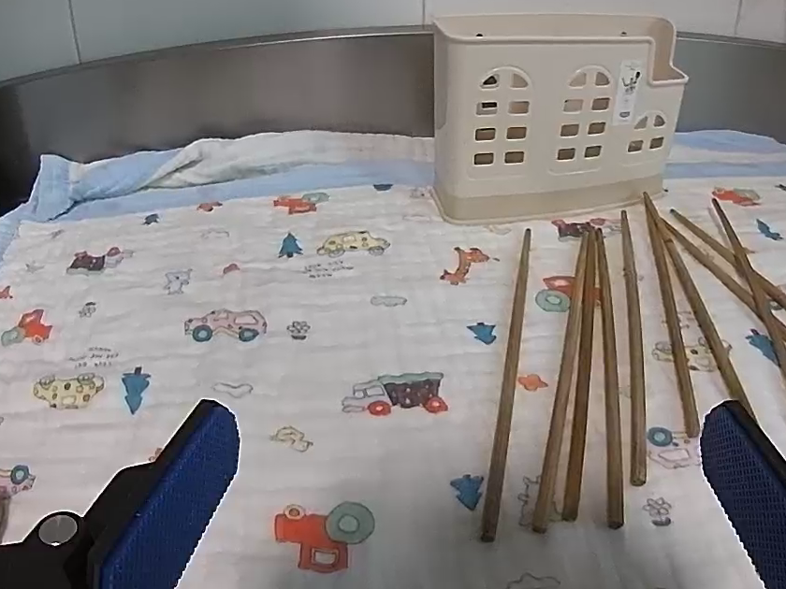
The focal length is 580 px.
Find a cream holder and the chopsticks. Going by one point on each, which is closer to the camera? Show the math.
Cream holder: at (553, 122), depth ≈ 39.5 cm
Chopsticks: at (609, 369), depth ≈ 30.7 cm
Depths: 30.7 < 39.5
Closer to the camera: chopsticks
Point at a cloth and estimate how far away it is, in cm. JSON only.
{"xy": [240, 388], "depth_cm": 28.8}
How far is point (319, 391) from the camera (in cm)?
29.2
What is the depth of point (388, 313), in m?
0.345
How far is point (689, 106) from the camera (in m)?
0.552
